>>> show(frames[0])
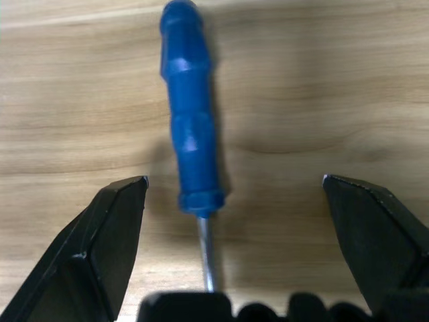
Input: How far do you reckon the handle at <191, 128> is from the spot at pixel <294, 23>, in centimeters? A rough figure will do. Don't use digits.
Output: Seven centimetres
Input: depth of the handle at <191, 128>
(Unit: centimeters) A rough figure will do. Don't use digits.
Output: Ten centimetres
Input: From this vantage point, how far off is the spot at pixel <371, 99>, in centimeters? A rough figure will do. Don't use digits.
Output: Eleven centimetres
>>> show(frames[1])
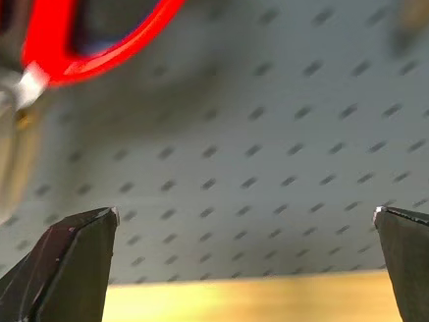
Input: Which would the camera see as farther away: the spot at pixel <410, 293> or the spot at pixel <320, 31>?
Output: The spot at pixel <320, 31>
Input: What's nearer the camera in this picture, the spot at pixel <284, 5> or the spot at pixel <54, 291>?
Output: The spot at pixel <54, 291>
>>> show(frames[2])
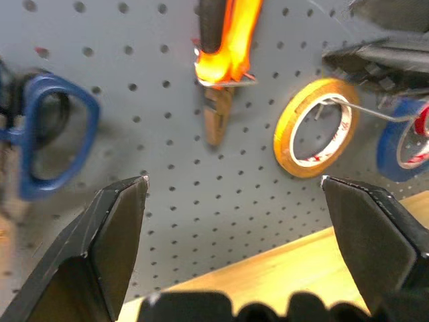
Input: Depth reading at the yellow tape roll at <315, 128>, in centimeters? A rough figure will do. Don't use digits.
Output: Twenty-eight centimetres
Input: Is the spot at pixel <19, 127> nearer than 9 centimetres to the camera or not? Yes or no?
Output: No
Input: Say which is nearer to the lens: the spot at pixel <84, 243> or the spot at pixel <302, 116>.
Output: The spot at pixel <84, 243>
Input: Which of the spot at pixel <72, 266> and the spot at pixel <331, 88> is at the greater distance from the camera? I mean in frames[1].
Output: The spot at pixel <331, 88>
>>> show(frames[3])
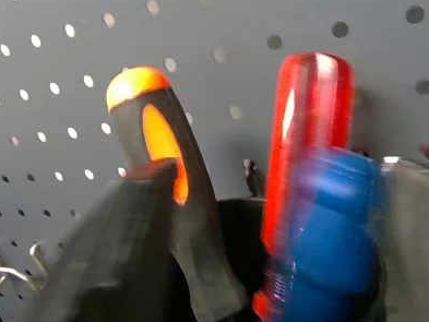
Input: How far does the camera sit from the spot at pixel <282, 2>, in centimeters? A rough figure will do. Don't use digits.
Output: Fifteen centimetres
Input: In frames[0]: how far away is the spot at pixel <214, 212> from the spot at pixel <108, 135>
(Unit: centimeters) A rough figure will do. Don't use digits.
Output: Six centimetres
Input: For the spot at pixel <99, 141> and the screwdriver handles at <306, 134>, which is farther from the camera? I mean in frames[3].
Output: The spot at pixel <99, 141>
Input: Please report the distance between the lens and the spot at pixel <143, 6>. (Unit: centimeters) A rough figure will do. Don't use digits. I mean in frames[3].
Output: Eighteen centimetres
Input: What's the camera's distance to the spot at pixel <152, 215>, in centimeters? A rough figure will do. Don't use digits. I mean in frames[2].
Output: Twenty-six centimetres
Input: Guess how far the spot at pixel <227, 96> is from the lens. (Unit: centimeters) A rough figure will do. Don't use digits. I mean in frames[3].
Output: Eighteen centimetres
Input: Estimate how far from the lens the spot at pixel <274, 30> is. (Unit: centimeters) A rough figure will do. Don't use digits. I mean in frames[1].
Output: Seventeen centimetres
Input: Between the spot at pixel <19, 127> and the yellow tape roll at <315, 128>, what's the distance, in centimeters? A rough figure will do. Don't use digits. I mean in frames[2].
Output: Twenty-six centimetres
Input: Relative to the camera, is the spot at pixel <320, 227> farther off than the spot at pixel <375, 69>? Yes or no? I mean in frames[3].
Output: No
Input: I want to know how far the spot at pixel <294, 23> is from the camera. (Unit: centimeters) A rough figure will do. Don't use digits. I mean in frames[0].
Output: Twelve centimetres
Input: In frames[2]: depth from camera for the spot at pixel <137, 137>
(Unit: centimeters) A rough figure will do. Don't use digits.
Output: Twenty-one centimetres
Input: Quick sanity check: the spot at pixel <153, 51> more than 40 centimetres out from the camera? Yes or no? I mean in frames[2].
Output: No
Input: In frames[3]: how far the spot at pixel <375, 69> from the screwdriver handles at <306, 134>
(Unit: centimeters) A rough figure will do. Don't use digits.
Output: Four centimetres
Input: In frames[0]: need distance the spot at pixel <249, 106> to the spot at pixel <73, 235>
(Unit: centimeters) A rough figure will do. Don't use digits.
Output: Nine centimetres
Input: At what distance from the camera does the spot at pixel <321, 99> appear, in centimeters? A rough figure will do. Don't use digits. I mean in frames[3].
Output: Thirteen centimetres
